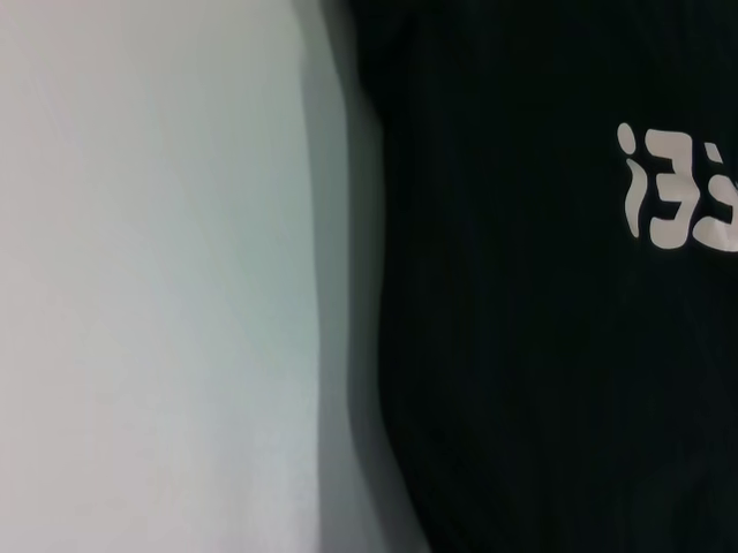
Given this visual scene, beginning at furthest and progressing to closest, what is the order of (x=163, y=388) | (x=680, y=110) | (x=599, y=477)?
(x=680, y=110), (x=599, y=477), (x=163, y=388)

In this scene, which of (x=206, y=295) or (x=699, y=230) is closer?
(x=206, y=295)

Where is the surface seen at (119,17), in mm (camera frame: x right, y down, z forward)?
(-52, -56, 152)

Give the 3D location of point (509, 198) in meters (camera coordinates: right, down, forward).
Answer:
(0.049, -0.027, 0.234)

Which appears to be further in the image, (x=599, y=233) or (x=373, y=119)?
(x=599, y=233)

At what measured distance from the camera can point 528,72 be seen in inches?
9.95

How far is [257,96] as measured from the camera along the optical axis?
0.173 meters

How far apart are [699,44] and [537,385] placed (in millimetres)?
233

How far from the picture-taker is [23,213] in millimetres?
133

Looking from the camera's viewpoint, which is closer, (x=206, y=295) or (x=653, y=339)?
(x=206, y=295)

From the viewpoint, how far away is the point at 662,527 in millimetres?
281

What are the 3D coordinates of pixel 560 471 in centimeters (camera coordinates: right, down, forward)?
(6.7, 6.4, 23.6)

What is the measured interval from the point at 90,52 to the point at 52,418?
7.4cm

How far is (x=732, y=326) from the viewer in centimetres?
34.6

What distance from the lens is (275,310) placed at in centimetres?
16.9

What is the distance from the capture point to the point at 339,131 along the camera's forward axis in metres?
0.190

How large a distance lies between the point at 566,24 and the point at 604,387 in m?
0.141

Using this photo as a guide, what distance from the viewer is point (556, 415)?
0.779ft

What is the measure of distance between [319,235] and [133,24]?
0.212 feet

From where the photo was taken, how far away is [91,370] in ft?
0.452

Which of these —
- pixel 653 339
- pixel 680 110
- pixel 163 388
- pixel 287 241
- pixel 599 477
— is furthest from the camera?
pixel 680 110

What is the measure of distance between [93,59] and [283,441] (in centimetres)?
9.4

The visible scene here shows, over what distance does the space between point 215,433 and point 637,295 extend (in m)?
0.197
